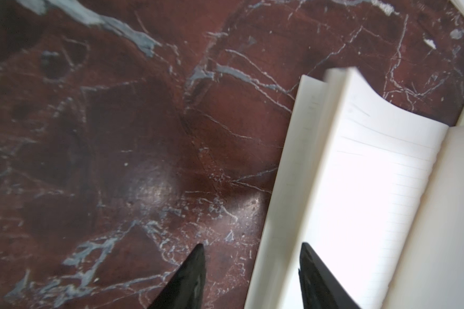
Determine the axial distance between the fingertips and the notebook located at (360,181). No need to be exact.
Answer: The axial distance from the jaws to the notebook located at (360,181) is 5 cm.
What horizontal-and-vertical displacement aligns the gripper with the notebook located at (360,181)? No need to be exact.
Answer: You point straight at the notebook located at (360,181) after moving 9 cm to the right and 0 cm up.
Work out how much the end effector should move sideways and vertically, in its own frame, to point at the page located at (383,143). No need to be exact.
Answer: To line the gripper up with the page located at (383,143) in its own frame, it should move 11 cm to the right and 3 cm up.
